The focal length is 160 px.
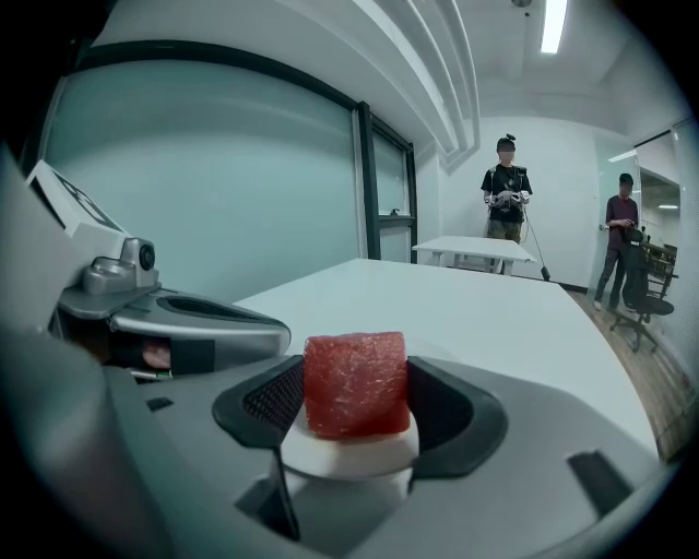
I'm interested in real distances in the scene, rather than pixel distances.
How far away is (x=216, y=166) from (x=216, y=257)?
35.8cm

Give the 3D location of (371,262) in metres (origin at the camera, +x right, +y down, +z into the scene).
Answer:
(0.068, -0.052, 0.549)

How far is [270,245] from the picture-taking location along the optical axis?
707 millimetres

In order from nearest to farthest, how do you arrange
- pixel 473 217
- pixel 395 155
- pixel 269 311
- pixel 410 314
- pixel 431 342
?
pixel 431 342, pixel 410 314, pixel 269 311, pixel 395 155, pixel 473 217

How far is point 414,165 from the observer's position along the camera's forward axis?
5.114 ft

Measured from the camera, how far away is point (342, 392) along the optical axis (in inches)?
2.89

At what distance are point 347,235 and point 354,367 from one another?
106.4cm

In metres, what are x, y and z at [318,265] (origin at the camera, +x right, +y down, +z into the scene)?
(-0.193, -0.072, 0.947)

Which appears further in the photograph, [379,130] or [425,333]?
[379,130]

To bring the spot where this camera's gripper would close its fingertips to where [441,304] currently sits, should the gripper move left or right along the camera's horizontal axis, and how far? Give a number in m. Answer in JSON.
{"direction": "right", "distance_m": 0.164}

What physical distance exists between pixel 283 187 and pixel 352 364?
843 mm

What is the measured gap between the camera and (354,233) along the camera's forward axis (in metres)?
1.14

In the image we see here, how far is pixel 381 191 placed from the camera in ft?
4.29

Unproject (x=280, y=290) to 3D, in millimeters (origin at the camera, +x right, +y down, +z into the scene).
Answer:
(-168, 30, 370)

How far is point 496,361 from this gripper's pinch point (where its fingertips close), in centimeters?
17.4

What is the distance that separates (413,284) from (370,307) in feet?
0.43

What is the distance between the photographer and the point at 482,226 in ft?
6.75

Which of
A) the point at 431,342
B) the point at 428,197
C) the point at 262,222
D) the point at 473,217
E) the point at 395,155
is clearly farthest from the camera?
the point at 473,217

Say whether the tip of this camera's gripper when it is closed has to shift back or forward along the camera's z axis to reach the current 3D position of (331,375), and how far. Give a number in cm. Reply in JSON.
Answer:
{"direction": "back", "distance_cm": 3.0}

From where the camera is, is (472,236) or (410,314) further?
(472,236)

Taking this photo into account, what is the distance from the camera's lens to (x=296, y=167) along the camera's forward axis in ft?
2.35

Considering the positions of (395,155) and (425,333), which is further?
(395,155)

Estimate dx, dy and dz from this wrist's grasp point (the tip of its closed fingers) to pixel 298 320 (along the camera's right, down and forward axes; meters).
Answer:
(-0.079, 0.016, 0.151)

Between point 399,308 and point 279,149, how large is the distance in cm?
85.9

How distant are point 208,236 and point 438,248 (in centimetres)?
105.3

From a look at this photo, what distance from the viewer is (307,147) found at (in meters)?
0.73

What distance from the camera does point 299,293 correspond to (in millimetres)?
354
